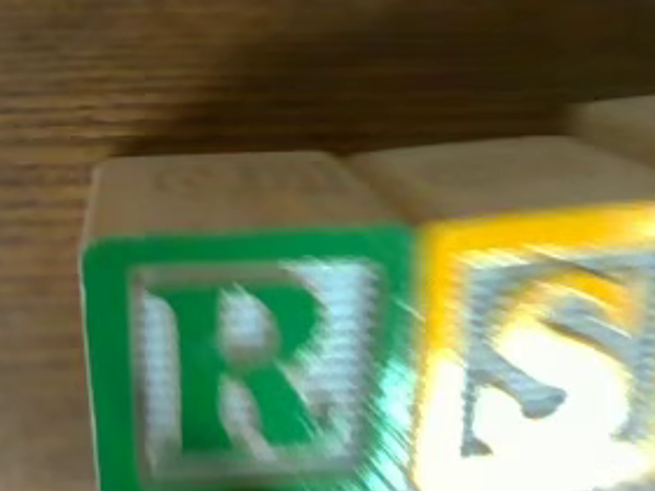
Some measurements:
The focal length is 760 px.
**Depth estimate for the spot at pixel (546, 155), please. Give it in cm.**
9.4cm

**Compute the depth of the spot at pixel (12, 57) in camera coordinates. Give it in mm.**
84mm

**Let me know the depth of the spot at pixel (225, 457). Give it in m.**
0.071m

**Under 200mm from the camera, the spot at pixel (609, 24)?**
Yes

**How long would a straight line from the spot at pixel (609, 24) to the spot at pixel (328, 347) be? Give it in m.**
0.058m

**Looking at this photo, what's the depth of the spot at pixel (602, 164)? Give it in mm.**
89mm

